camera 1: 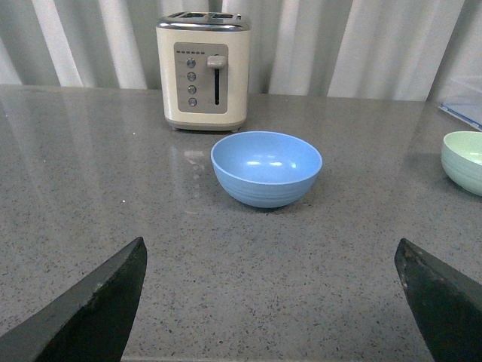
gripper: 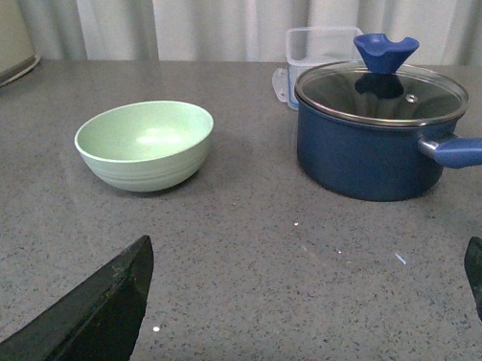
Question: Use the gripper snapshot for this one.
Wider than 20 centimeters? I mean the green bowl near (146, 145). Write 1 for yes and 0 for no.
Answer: 0

